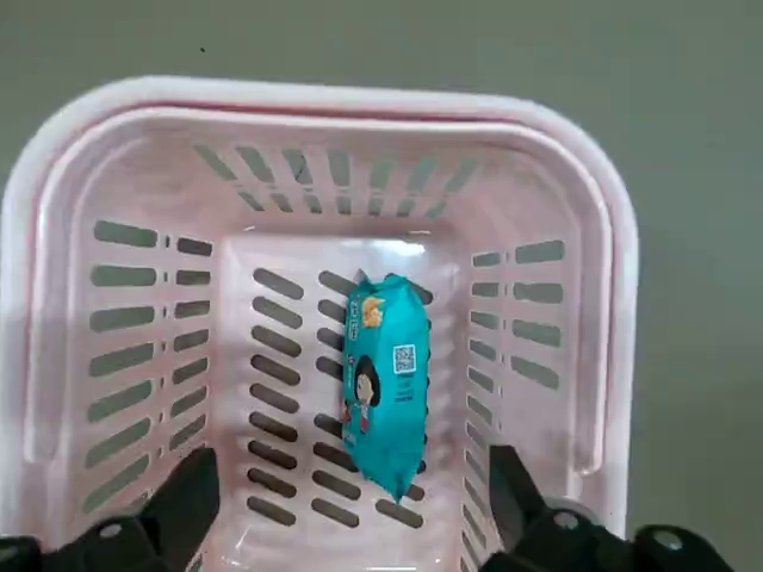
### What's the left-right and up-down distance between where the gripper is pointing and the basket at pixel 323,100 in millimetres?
10 left, then 113 up

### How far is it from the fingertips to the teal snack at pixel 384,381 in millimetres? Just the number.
91

